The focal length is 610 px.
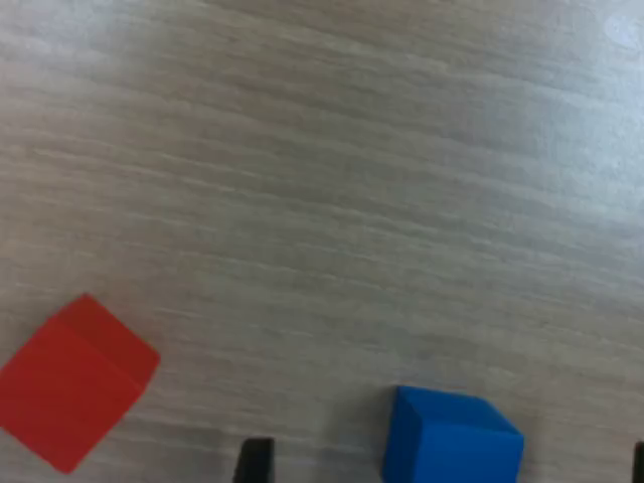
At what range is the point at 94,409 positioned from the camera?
0.431ft

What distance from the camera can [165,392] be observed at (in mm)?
159

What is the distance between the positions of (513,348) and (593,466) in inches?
1.65

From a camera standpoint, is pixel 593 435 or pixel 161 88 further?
pixel 593 435

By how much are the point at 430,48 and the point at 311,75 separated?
3.1 cm

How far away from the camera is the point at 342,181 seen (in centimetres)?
15.8

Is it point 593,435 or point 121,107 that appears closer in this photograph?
point 121,107

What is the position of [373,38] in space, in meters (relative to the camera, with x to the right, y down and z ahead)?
(0.013, -0.052, 0.156)

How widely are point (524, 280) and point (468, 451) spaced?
0.162ft

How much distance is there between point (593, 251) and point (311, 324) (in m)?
0.08

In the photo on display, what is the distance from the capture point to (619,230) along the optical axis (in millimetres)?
168

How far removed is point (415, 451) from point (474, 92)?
0.09 metres

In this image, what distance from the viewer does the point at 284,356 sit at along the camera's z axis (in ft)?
0.53

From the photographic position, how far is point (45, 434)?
0.428 ft

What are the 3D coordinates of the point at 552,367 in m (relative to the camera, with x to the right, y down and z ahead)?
(0.063, 0.034, 0.170)

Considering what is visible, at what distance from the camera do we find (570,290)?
6.62 inches

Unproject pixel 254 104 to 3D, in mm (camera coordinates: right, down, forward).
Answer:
(-17, -35, 154)

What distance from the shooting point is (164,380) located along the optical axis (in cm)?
15.9

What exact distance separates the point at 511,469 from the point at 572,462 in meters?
0.04

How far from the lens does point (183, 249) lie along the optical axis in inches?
6.13
